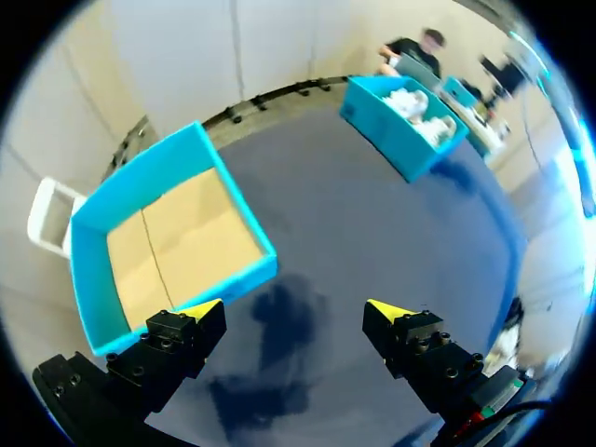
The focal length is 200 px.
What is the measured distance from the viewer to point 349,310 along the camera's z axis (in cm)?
34.2

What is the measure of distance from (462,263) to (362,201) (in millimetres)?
350

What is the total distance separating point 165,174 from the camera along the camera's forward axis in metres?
0.34

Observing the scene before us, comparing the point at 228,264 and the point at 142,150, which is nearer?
the point at 228,264

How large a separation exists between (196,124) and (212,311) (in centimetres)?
34.3

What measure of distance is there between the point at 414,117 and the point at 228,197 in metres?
0.66

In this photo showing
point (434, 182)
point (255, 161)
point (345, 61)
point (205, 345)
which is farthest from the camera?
point (345, 61)

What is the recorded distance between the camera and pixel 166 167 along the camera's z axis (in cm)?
33.0

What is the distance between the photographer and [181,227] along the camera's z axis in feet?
1.20

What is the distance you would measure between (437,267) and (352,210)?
0.861ft

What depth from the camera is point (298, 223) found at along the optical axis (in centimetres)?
39.5

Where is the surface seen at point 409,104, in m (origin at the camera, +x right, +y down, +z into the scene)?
(0.364, -0.398, 0.464)

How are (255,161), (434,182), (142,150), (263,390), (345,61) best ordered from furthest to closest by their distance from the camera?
(345,61) > (142,150) > (434,182) > (255,161) > (263,390)

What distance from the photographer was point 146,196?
13.91 inches

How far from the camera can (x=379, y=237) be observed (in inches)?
15.75

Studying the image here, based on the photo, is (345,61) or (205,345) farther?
(345,61)

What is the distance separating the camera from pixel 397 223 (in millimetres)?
416

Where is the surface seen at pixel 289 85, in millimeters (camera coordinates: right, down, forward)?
(-71, -1489, 1658)

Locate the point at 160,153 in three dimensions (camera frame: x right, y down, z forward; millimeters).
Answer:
(-261, -145, 294)

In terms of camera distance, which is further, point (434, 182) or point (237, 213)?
point (434, 182)

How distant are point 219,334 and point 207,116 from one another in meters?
1.77

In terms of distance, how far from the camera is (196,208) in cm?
38.2

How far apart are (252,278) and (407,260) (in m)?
0.33
